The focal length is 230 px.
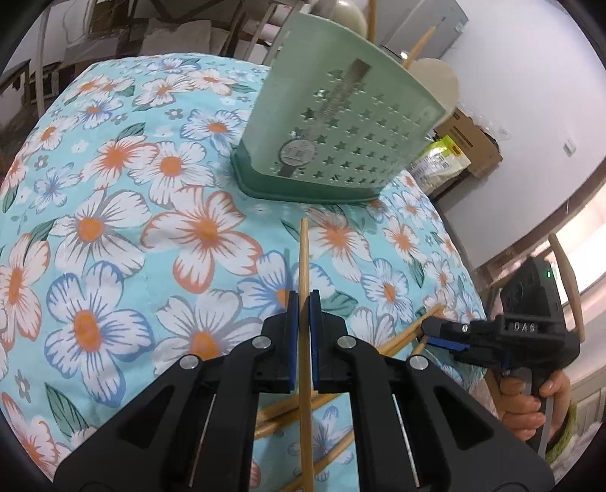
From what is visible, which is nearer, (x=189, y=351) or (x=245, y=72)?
(x=189, y=351)

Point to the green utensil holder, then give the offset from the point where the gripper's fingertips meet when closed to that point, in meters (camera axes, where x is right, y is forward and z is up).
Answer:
(333, 125), offset (0.020, 0.013, 0.113)

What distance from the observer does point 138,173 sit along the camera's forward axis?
0.125 m

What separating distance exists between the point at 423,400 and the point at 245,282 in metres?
0.112

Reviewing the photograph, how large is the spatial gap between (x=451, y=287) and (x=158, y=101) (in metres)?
0.402

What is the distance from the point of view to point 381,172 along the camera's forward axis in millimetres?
223

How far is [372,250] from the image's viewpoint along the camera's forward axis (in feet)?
0.689

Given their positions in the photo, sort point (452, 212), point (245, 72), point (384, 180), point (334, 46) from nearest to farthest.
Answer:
point (334, 46) < point (384, 180) < point (245, 72) < point (452, 212)

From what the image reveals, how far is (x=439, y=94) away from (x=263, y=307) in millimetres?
224

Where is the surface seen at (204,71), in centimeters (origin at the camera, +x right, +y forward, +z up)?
(-13.2, 22.5, 22.3)

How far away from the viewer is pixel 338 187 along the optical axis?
0.211m

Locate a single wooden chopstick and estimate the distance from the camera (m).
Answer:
(304, 265), 0.137 m

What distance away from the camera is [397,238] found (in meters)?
0.246

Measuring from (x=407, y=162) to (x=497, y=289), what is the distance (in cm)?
69.0

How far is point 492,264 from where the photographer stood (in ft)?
4.972

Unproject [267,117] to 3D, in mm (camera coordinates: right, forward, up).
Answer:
(-26, 143, 85)

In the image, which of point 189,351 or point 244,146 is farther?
point 244,146

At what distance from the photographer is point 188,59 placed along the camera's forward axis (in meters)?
0.227

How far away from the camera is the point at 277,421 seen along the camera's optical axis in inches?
3.77

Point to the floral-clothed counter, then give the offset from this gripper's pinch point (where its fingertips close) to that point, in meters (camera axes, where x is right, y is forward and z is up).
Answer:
(114, 189), offset (-0.121, -0.022, 0.067)
